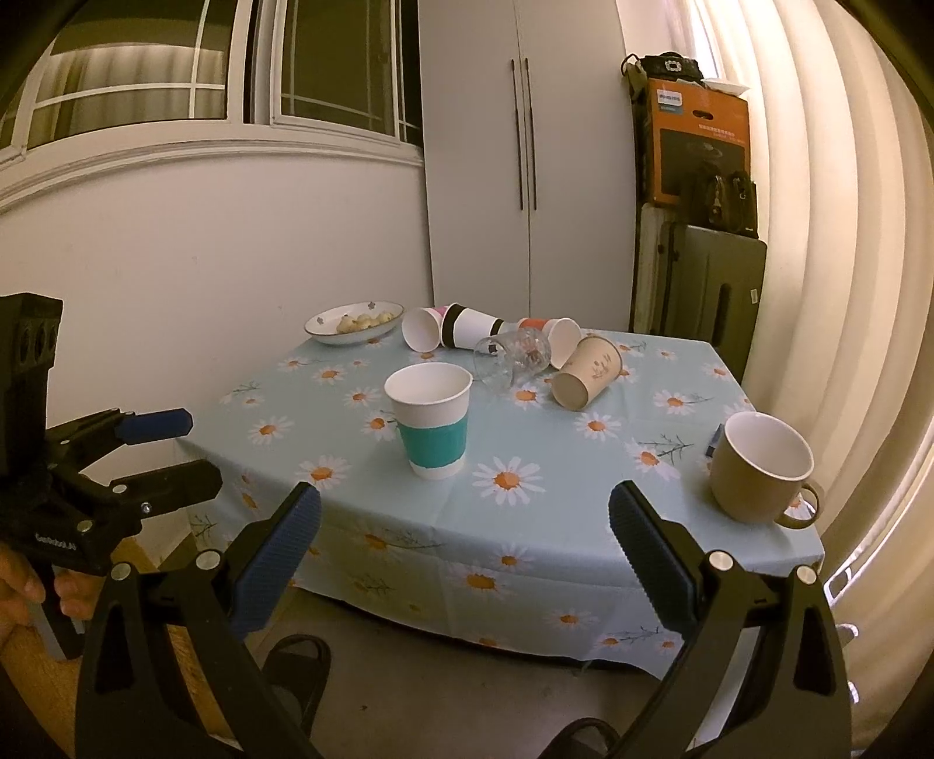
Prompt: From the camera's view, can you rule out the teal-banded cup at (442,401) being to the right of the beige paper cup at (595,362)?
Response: Yes.

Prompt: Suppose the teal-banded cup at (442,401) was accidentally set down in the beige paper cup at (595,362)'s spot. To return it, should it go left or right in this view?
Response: Left.

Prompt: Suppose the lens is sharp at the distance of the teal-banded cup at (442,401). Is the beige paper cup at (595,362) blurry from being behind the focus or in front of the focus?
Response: Behind the focus.

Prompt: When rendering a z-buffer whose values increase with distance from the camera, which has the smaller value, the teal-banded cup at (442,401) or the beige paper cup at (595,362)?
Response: The teal-banded cup.

